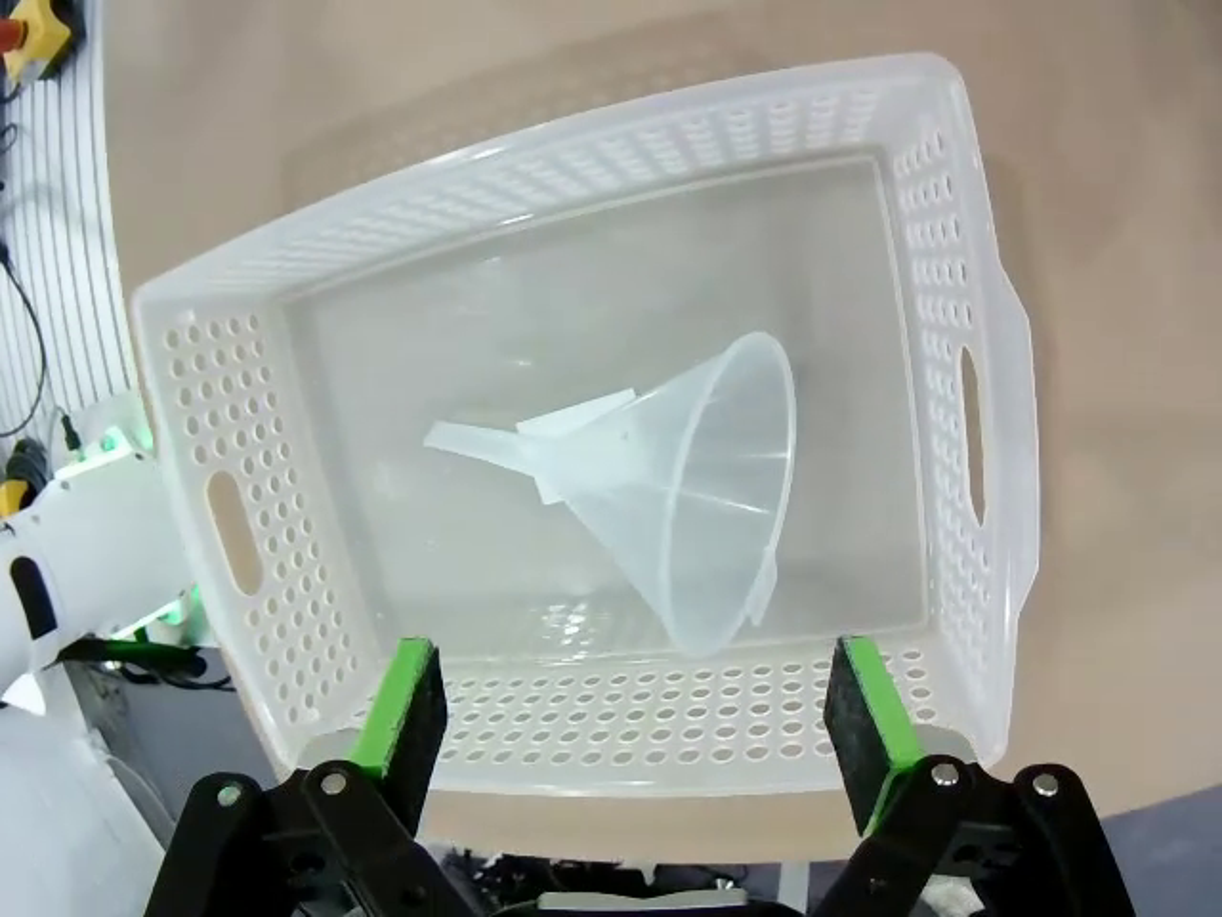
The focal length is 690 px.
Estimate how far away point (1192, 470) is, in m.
0.216
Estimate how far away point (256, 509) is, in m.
0.267
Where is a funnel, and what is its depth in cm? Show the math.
Location: (688, 488)
Edge pixels: (605, 398), (676, 646)
Apparent size = sqrt((676 - 605)^2 + (646 - 398)^2) = 258 px
Real size ≈ 10.8 cm
Distance from the camera = focal length * real size / apparent size = 690 * 10.8 / 258 = 28.9 cm
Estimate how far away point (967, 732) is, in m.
0.204
